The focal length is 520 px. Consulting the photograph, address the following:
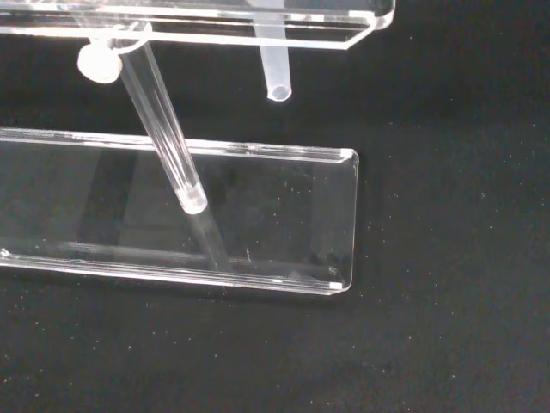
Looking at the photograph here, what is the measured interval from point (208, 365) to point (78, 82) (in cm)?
23.3

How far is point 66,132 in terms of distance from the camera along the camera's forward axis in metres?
0.364

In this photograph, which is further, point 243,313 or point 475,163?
point 475,163

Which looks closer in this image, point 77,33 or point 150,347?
point 77,33

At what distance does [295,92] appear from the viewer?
373mm

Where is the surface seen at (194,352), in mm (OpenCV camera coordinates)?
(-45, 79, 287)

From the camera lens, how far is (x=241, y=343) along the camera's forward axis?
0.288 meters

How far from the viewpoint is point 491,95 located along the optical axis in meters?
0.363

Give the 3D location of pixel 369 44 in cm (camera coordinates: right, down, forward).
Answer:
(6.8, -12.2, 39.3)

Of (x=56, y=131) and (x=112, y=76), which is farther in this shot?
(x=56, y=131)

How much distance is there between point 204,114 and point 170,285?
0.419 feet

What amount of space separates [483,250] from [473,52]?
15.8 centimetres

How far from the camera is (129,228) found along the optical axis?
32.5 centimetres

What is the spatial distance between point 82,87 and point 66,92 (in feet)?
0.039

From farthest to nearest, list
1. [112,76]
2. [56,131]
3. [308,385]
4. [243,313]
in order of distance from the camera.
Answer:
[56,131] → [243,313] → [308,385] → [112,76]

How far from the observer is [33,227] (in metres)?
0.329

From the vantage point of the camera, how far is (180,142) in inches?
10.59

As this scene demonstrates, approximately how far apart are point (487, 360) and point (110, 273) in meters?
0.216

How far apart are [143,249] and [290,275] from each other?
9.1cm

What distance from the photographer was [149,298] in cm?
30.4

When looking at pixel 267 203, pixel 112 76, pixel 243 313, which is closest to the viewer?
pixel 112 76

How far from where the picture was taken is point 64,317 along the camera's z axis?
30.1 centimetres

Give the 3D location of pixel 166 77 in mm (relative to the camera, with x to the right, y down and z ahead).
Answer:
(-82, -96, 387)
